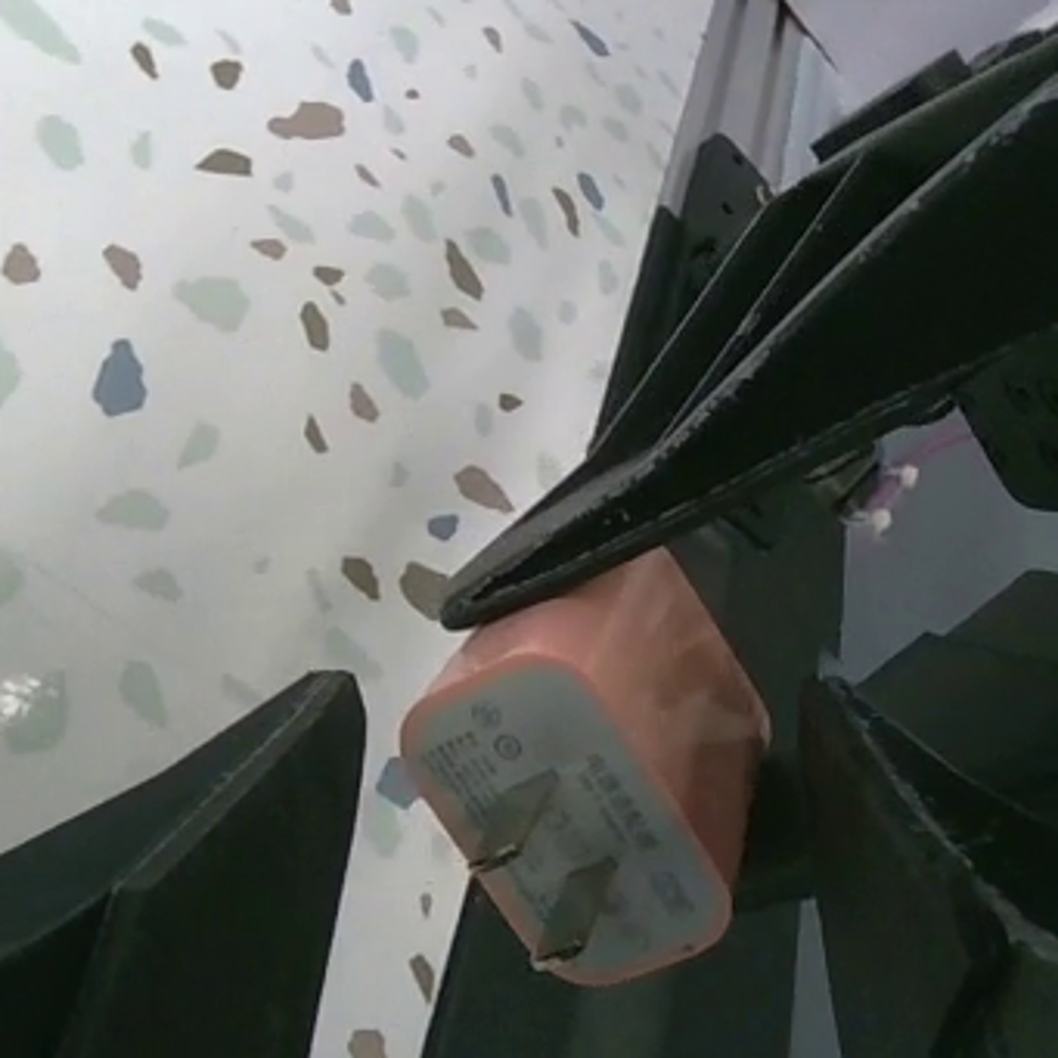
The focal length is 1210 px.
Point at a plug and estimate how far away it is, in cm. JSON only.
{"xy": [584, 743], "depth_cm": 13.4}
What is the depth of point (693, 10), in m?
0.59
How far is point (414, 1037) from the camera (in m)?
0.25
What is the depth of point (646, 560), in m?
0.16
